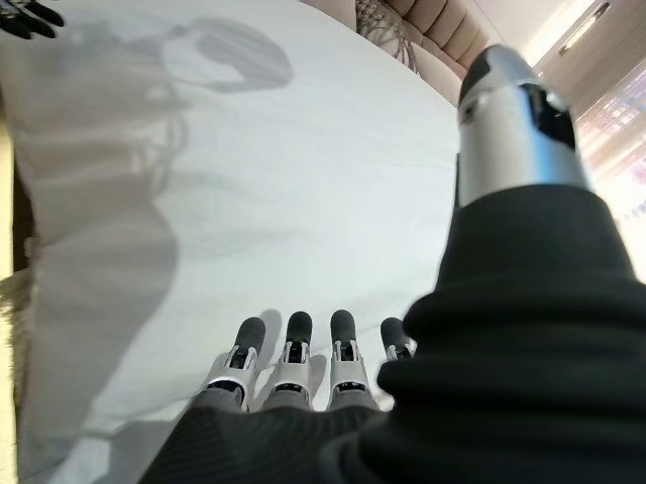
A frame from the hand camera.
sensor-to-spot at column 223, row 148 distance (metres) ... 0.3
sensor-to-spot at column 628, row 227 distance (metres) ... 2.6
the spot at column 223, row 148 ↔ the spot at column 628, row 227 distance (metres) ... 3.5
